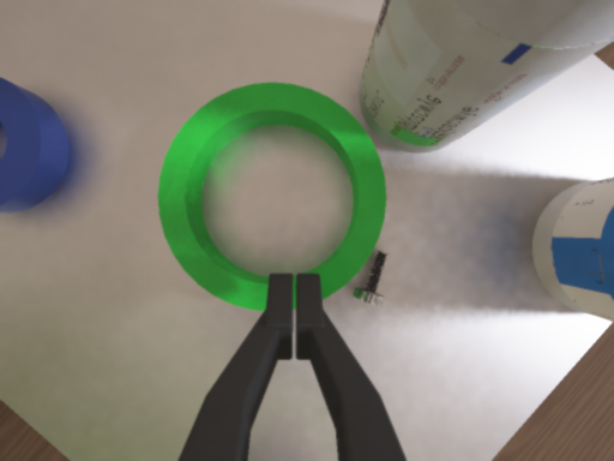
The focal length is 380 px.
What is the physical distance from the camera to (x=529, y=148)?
0.609ft

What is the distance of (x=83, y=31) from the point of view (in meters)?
0.191

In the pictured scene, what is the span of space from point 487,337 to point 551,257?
4.8 centimetres

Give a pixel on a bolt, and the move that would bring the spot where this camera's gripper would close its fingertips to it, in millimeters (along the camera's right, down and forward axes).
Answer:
[372, 282], offset (35, 4, 44)

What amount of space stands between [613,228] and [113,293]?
0.218 metres

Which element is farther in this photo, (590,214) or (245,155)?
(245,155)

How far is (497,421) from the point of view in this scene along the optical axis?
18.6cm

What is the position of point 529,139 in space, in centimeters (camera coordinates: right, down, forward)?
(10.9, -4.4, 18.6)

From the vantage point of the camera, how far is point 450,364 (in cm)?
18.7

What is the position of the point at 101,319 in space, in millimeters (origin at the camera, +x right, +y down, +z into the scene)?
(-104, 45, 191)

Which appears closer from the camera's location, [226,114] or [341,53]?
[226,114]

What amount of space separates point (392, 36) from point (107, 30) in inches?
6.07

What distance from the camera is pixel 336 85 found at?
188 mm

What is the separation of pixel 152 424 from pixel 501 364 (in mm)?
176

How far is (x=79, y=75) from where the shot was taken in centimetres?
19.1

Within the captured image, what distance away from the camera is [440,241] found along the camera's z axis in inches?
7.35

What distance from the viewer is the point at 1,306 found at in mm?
192
